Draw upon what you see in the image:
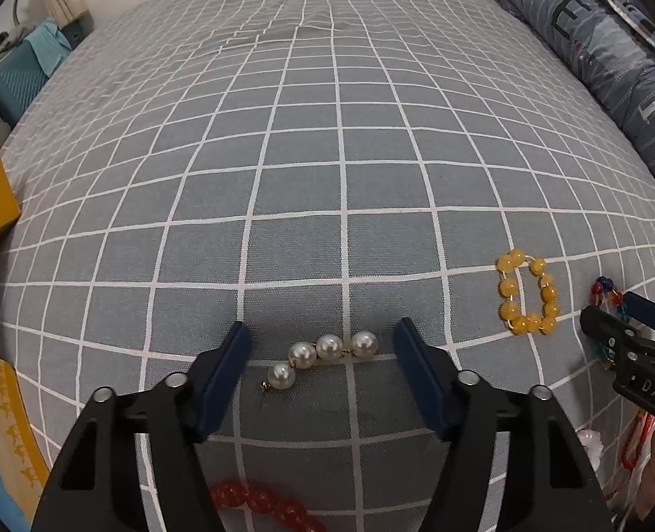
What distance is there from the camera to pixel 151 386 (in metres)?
0.099

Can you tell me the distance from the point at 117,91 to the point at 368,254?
405 mm

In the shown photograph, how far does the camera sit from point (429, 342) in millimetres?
110

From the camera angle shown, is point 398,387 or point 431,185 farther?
point 431,185

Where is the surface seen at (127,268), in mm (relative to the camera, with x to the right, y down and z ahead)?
(-112, 2, 123)

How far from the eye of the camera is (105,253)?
127 millimetres

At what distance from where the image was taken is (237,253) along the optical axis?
0.128 m

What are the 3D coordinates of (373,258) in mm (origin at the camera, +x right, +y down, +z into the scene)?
(22, -4, 127)

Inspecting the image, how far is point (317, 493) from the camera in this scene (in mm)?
84

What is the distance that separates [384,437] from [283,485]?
0.154ft

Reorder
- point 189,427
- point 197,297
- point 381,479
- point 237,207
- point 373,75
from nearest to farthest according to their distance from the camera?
point 189,427, point 381,479, point 197,297, point 237,207, point 373,75

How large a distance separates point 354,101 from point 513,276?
0.168 m

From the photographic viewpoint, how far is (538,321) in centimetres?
11.0

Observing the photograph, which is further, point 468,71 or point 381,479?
point 468,71

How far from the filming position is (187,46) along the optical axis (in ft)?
0.906

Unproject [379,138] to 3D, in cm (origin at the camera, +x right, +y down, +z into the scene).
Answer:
(3.4, -8.4, 16.4)

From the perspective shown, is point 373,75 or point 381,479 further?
point 373,75

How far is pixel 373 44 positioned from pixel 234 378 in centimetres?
36.5

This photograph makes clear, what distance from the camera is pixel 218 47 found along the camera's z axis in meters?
0.259

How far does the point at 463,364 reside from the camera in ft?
0.346

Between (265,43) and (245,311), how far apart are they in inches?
13.14

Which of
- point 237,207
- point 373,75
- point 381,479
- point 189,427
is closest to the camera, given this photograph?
point 189,427

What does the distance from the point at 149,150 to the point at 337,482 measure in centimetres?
24.1
